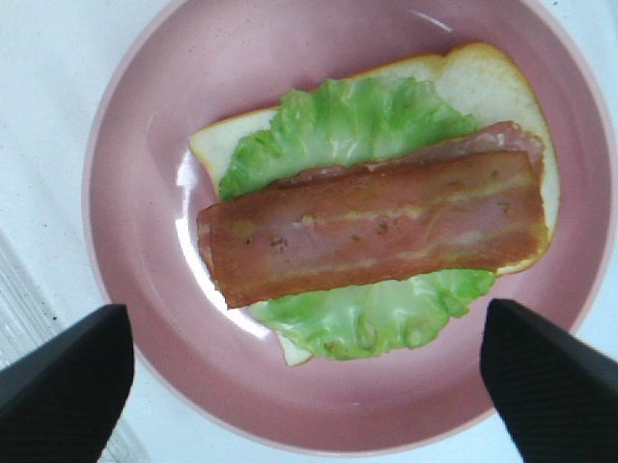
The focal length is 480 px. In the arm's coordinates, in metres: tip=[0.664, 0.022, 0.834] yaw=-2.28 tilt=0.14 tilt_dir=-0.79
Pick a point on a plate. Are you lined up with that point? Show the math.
Plate: at (210, 62)
Where the gripper would land: (301, 252)
Gap right in the picture ≈ -0.038 m
Gap up in the picture ≈ 0.072 m
Picture right, in the arm's axes = (cos(yaw), sin(yaw)) = (cos(-2.28), sin(-2.28)) = (-0.651, -0.759)
Picture up, in the arm's axes = (-sin(yaw), cos(yaw)) = (0.759, -0.651)
Move = gap right × picture right + gap up × picture up = -0.038 × (-0.651, -0.759) + 0.072 × (0.759, -0.651) = (0.079, -0.018) m
New position = tip + move = (0.664, 0.022) + (0.079, -0.018) = (0.743, 0.004) m
Distance to move = √(0.079² + (-0.018)²) = 0.081 m
Lined up (within 0.02 m)? 0.081 ≥ 0.02, so no
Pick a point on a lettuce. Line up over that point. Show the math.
Lettuce: at (352, 121)
Where the gripper would land: (301, 252)
Gap right in the picture ≈ 0.019 m
Gap up in the picture ≈ 0.050 m
Picture right, in the arm's axes = (cos(yaw), sin(yaw)) = (cos(-2.28), sin(-2.28)) = (-0.651, -0.759)
Picture up, in the arm's axes = (-sin(yaw), cos(yaw)) = (0.759, -0.651)
Move = gap right × picture right + gap up × picture up = 0.019 × (-0.651, -0.759) + 0.050 × (0.759, -0.651) = (0.026, -0.047) m
New position = tip + move = (0.664, 0.022) + (0.026, -0.047) = (0.690, -0.025) m
Distance to move = √(0.026² + (-0.047)²) = 0.054 m
Lined up before moving (within 0.02 m)? 0.054 ≥ 0.02, so no
